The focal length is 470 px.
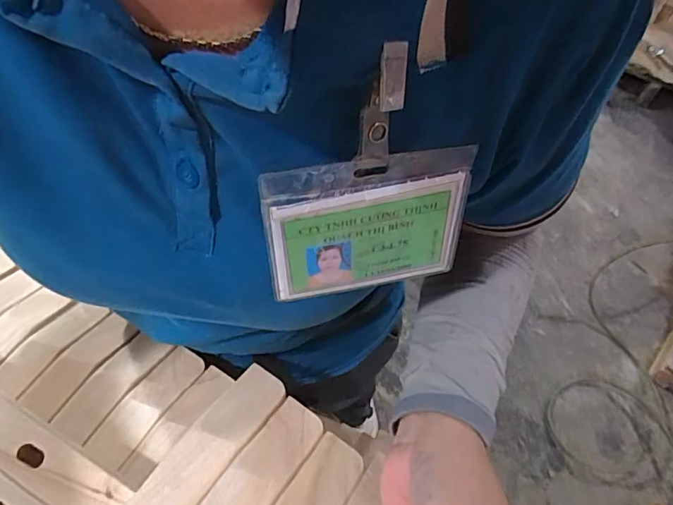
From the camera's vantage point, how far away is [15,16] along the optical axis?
5.98 inches

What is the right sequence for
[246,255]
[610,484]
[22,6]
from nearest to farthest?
[22,6] → [246,255] → [610,484]

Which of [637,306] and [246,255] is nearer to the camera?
[246,255]

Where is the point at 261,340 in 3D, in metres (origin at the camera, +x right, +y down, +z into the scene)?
(-0.059, 0.069, 0.373)

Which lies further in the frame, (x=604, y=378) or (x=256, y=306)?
(x=604, y=378)

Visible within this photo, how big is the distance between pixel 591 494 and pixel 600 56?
128.5 centimetres

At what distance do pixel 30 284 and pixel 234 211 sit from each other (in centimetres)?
29.8

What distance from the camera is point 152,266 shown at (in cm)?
24.8

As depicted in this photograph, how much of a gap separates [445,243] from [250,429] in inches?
6.45

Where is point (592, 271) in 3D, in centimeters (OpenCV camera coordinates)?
(76.7, 5.8, 142.4)

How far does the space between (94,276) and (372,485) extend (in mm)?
197

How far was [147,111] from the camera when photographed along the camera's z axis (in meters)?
0.202

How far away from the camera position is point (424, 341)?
31.1cm

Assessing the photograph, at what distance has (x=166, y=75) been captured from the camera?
180 mm

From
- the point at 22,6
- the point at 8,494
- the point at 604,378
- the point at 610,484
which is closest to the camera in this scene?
the point at 22,6

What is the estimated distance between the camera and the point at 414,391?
0.280 m

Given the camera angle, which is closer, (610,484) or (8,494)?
(8,494)

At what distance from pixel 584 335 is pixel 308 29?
1513 mm

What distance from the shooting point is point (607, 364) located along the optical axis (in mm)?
1321

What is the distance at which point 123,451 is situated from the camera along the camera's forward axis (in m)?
0.355

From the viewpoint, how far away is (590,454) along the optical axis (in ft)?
3.990

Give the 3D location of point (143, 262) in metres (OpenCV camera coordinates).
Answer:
(-0.100, 0.005, 0.246)

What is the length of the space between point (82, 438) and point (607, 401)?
1328mm
